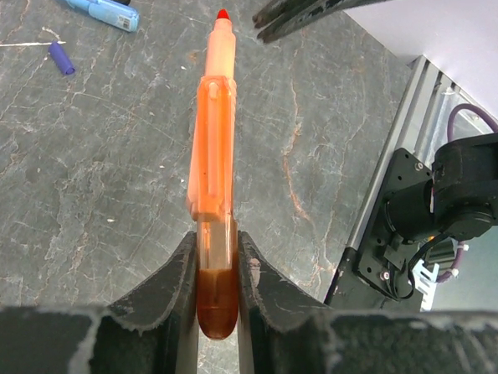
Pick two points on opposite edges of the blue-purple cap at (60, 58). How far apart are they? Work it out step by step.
True size ~ 3.3 cm
Edges: (51, 44), (70, 73)
Size in the image = sqrt((70 - 51)**2 + (73 - 44)**2) = 35 px
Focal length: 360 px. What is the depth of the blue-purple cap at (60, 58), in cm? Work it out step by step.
Distance from the camera = focal length * true size / size in the image = 360 * 3.3 / 35 = 33.9 cm
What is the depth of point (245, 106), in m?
0.419
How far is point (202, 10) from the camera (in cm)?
44.0
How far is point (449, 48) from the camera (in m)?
0.567
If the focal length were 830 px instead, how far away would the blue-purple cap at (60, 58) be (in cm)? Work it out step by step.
Distance from the camera = focal length * true size / size in the image = 830 * 3.3 / 35 = 78.3 cm
